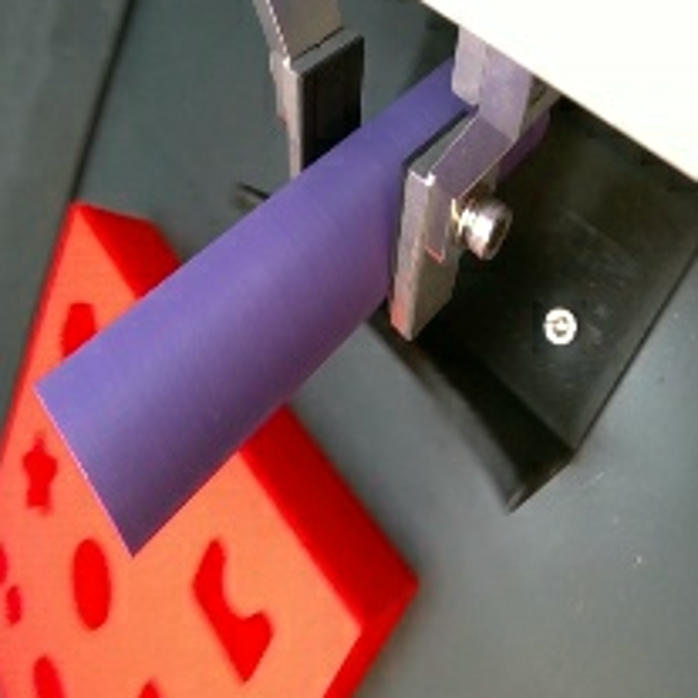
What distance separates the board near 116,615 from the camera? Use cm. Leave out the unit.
25.8
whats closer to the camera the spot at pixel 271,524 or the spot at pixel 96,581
spot at pixel 271,524
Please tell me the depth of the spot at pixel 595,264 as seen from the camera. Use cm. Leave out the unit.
18.5
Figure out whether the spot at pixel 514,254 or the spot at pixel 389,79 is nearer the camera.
spot at pixel 514,254
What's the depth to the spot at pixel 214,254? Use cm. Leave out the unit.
12.8
